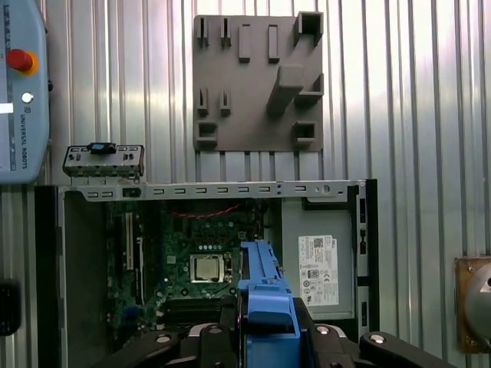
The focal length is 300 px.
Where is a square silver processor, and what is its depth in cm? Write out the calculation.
Pixel: (207, 268)
Endpoints: (190, 269), (224, 269)
Apparent span = 224 − 190 = 34 px
Real span ≈ 5.2 cm
Depth = focal length × real span ÷ apparent span = 300 × 5.2 ÷ 34 = 45.9 cm
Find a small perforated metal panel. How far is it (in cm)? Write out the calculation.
Pixel: (103, 159)
Endpoints: (65, 159), (143, 162)
Apparent span = √((143 − 65)² + (162 − 159)²) = 78 px
Real span ≈ 9.2 cm
Depth = focal length × real span ÷ apparent span = 300 × 9.2 ÷ 78 = 35.4 cm
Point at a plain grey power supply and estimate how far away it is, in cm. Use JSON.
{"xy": [319, 222], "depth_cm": 33.4}
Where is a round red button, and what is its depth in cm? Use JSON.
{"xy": [18, 60], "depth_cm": 42.0}
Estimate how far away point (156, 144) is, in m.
0.486
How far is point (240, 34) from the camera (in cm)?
47.1
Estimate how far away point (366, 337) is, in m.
0.104
